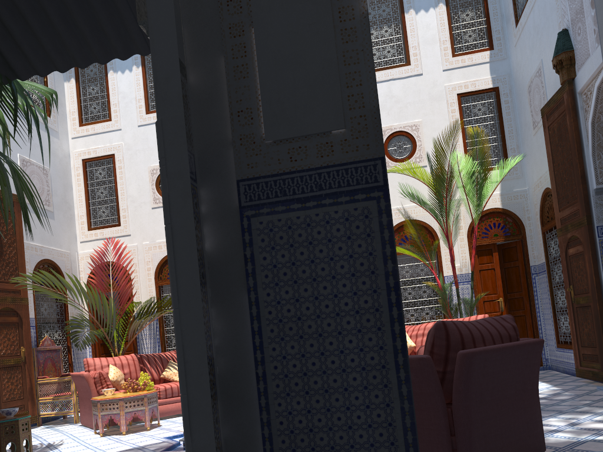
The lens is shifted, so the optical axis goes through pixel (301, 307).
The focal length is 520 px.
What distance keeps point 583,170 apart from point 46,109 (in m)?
6.18

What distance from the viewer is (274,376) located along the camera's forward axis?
5.31ft

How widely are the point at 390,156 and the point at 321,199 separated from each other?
492 centimetres

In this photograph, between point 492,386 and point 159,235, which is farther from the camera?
point 159,235

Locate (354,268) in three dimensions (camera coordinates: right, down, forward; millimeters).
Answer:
(164, -120, 1589)

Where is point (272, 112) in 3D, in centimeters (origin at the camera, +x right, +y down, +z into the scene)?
(-9, -62, 165)

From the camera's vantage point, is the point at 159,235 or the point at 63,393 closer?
the point at 63,393

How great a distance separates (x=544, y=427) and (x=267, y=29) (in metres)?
2.57

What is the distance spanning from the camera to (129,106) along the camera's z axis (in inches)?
268

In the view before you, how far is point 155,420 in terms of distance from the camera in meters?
5.15

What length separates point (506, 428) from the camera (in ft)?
7.33

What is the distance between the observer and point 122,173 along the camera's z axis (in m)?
6.77

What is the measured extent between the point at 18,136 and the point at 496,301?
19.1 feet

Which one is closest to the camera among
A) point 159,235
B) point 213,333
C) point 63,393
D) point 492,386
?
point 213,333

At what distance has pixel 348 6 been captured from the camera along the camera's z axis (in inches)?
63.9

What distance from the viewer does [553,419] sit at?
316 cm

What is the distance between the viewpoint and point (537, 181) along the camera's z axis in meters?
5.49

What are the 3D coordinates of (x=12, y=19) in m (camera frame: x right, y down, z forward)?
(-1.34, -1.33, 2.38)

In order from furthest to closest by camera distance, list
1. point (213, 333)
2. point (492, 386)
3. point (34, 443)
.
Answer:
point (34, 443) > point (492, 386) > point (213, 333)

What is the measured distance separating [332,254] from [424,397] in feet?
2.88

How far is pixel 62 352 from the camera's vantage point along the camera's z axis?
631 cm

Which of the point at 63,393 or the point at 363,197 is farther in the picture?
the point at 63,393

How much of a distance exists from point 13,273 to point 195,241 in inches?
194
